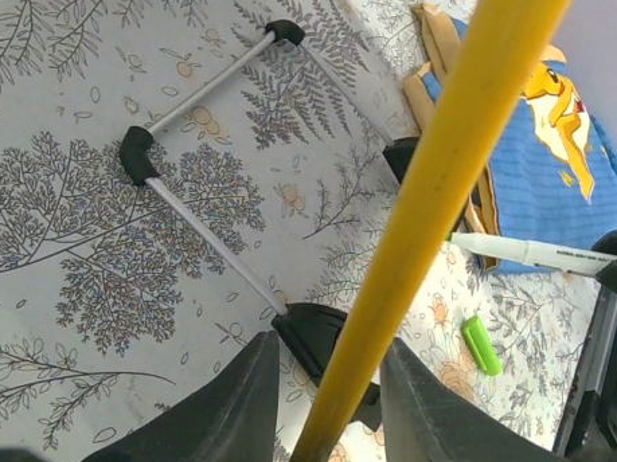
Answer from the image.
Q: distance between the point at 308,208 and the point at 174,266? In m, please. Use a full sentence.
The Euclidean distance from the point at 308,208 to the point at 174,266 measures 0.094 m.
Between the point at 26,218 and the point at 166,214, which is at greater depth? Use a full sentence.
Measured from the camera, the farther of the point at 26,218 and the point at 166,214 is the point at 166,214.
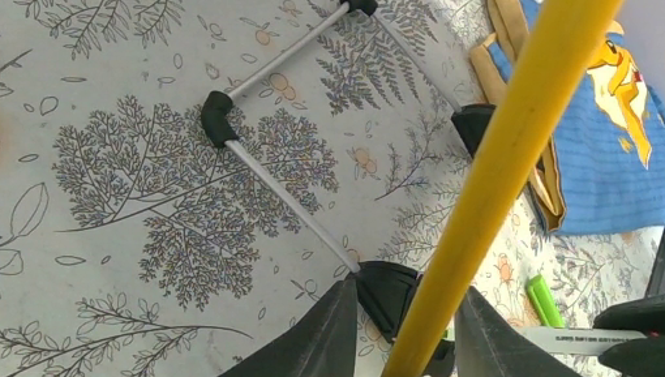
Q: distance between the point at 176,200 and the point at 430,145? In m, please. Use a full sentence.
The Euclidean distance from the point at 176,200 to the point at 430,145 measures 0.179 m.
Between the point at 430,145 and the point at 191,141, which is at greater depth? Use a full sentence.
Measured from the camera, the farther of the point at 430,145 and the point at 191,141 is the point at 430,145.
